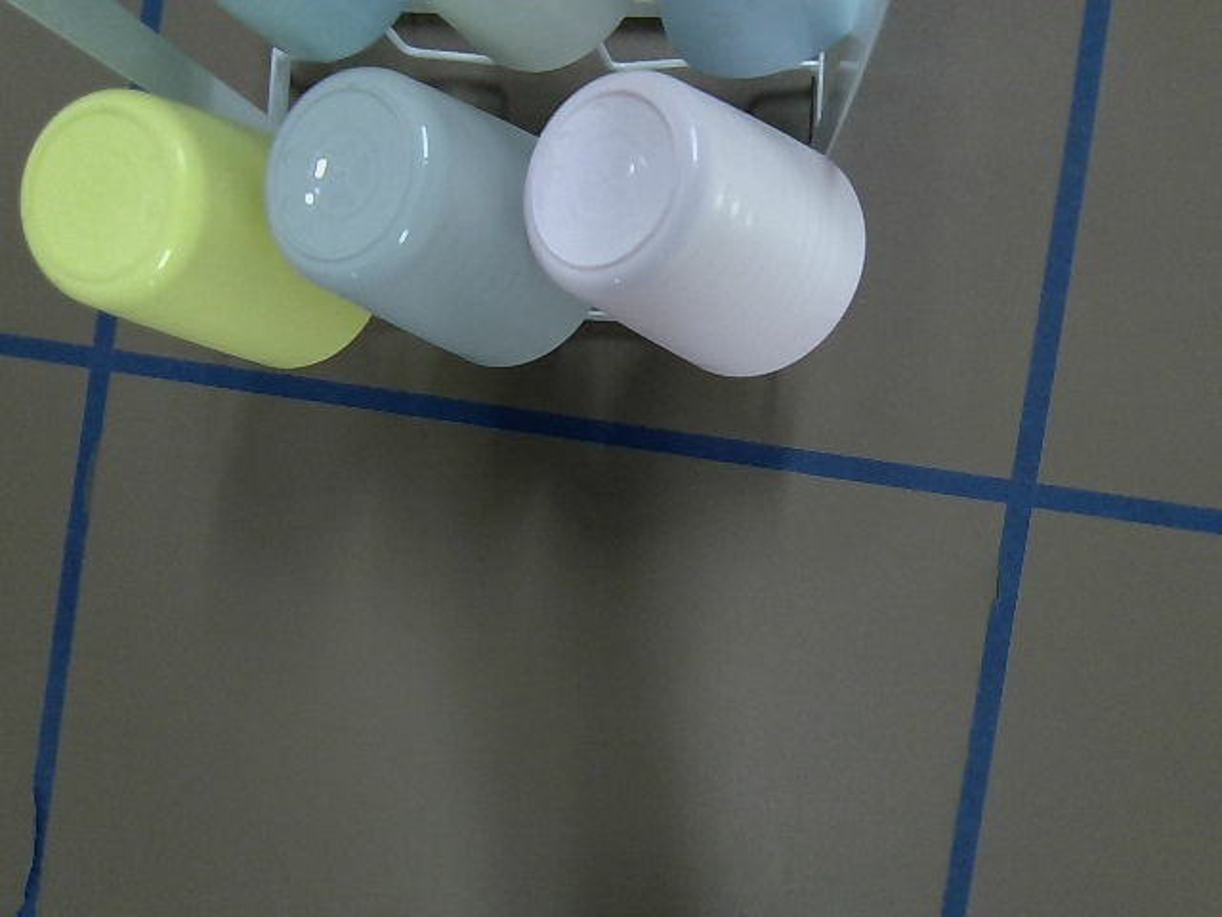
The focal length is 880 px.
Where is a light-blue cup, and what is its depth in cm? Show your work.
Location: (396, 182)
Edges: (383, 318), (488, 114)
Span in pixels = √((488 - 383)² + (318 - 114)²) = 229 px
Actual span ≈ 6.2 cm
Distance = focal length × actual span / span in pixels = 880 × 6.2 / 229 = 23.8 cm
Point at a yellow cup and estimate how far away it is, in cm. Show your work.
Location: (142, 186)
Edges: (165, 331), (237, 127)
Span in pixels = √((237 - 165)² + (331 - 127)²) = 216 px
Actual span ≈ 5.9 cm
Distance = focal length × actual span / span in pixels = 880 × 5.9 / 216 = 24.0 cm
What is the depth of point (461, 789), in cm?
38.0
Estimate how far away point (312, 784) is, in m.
0.386
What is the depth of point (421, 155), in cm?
21.6
